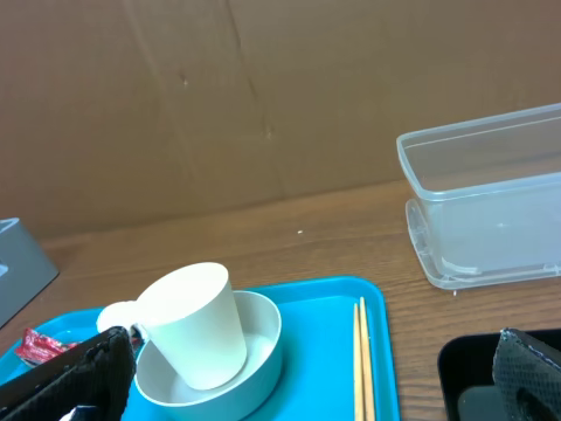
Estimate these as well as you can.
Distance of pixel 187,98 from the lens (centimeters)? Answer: 60.6
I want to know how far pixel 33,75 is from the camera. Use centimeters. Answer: 63.3
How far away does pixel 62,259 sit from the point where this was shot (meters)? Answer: 0.688
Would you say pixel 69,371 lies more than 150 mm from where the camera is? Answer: No.
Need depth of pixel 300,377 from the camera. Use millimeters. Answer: 315
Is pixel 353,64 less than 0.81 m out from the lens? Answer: Yes.
